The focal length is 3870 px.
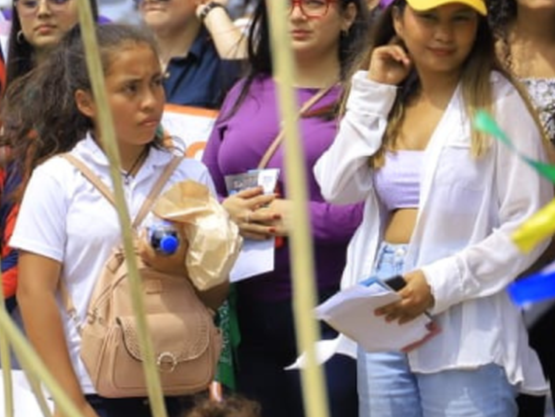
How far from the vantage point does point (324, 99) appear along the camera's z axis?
9863mm

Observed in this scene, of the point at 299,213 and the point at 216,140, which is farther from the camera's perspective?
the point at 216,140

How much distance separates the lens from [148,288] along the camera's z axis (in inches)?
345

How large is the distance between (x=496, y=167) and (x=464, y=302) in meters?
0.32

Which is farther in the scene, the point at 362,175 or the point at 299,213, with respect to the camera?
the point at 362,175

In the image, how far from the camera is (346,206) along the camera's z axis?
31.2 ft

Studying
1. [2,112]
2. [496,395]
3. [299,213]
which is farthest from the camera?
[2,112]

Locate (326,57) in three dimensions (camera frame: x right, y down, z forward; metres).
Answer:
(0.13, -0.40, 10.13)

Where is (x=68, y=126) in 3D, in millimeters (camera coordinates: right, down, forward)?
(-507, -198, 9373)

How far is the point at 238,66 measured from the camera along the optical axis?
1206 cm

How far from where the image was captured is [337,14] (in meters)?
10.2

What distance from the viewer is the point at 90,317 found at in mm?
8829

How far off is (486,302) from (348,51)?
1.86 metres

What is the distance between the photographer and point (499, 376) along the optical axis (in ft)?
27.8

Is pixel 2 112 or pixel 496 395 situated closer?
pixel 496 395

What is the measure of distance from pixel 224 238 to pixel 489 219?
1.94ft

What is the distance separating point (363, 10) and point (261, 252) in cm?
136

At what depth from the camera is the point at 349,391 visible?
937cm

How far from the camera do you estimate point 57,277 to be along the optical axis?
899 cm

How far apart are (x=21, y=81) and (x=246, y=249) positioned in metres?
1.09

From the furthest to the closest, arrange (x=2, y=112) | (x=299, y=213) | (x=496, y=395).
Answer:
1. (x=2, y=112)
2. (x=496, y=395)
3. (x=299, y=213)

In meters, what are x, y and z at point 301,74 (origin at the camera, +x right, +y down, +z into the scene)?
(0.06, -0.35, 10.14)

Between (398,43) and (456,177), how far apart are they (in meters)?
0.57
